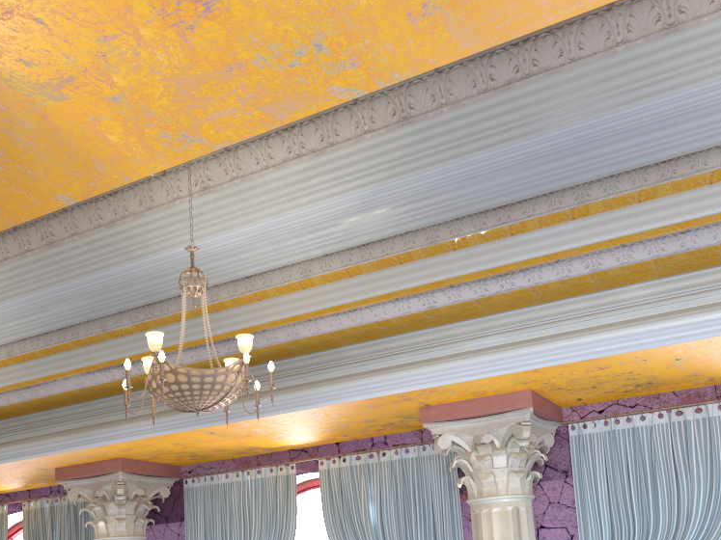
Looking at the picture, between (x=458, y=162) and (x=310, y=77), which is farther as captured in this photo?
(x=458, y=162)

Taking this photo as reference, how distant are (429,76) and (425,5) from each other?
3.37 metres

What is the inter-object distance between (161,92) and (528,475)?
5.61m

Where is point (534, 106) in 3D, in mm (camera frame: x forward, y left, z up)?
(5634, -1094, 991)

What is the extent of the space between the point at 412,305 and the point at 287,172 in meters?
1.40

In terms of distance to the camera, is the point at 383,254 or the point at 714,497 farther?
the point at 714,497

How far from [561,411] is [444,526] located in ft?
5.37

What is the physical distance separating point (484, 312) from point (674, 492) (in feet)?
7.97

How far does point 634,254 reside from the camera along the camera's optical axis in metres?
6.00

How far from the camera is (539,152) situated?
5855 mm

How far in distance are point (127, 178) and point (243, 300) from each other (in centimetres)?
389

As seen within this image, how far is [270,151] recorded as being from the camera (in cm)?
637

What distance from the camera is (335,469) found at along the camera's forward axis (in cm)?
888

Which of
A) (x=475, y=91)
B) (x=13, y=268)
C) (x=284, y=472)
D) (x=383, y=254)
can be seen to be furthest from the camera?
(x=284, y=472)

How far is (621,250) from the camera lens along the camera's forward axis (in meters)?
6.00

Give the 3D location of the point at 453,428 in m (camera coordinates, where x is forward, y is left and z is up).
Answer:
(7.47, -0.85, -1.43)

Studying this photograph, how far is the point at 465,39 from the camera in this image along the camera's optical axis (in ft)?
8.66

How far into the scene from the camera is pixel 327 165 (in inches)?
246

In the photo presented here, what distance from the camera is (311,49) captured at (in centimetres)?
263

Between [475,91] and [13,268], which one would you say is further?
[13,268]

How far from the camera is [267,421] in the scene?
7731mm

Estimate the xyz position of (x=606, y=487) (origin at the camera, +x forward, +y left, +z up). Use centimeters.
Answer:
(749, -230, -199)

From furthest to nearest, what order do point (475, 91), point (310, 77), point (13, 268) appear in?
point (13, 268) → point (475, 91) → point (310, 77)
